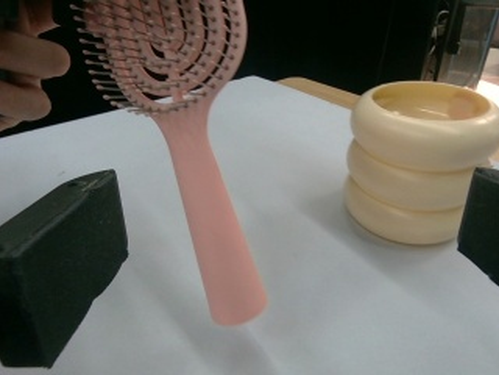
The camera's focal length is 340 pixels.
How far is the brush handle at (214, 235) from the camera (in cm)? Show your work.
True size ≈ 10.1 cm
Opposite edges: (178, 124), (243, 321)
Apparent size = sqrt((243 - 178)^2 + (321 - 124)^2) = 207 px
Depth = focal length * true size / apparent size = 340 * 10.1 / 207 = 16.6 cm
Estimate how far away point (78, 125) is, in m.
0.478
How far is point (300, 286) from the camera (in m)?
0.233
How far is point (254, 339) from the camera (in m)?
0.201
